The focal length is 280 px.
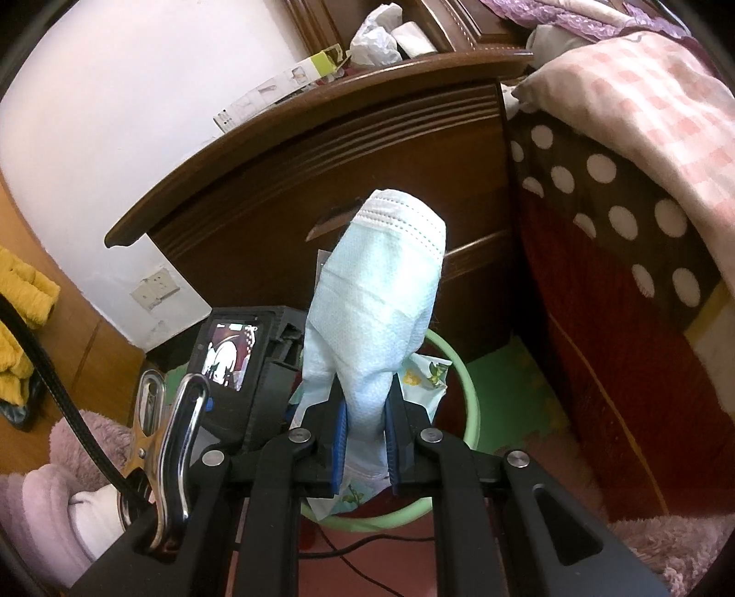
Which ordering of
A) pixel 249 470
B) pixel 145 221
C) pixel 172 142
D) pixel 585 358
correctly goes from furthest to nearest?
pixel 172 142
pixel 585 358
pixel 145 221
pixel 249 470

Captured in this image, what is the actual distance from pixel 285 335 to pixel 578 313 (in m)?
0.30

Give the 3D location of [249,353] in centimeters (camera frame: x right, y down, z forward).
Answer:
(-7.2, 2.7, 15.8)

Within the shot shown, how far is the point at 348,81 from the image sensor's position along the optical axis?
152 mm

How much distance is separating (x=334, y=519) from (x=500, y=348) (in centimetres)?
46.7

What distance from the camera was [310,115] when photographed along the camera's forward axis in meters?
0.17

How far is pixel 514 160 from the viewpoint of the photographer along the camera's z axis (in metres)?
0.26

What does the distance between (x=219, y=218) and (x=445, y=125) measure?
0.759 feet

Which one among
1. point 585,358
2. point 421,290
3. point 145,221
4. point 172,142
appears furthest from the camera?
point 172,142

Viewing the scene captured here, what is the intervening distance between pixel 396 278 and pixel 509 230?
11.85 inches

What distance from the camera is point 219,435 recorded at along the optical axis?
0.434ft

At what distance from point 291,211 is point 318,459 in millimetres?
230

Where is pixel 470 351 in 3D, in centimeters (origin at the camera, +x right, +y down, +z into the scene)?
(19.4, 8.2, 51.1)

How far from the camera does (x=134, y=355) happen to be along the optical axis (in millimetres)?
742

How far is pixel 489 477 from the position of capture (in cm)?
6.4

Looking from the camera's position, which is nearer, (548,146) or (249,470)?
(249,470)

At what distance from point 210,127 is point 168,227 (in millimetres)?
391

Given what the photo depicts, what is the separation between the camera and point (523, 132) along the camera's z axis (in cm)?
22.7

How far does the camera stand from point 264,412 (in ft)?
0.47

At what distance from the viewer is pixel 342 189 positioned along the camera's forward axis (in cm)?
24.7

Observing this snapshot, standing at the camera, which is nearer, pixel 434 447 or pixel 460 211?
pixel 434 447

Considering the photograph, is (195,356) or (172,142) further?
(172,142)

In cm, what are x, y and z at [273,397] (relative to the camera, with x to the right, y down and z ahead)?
(-5.5, 5.1, 15.1)
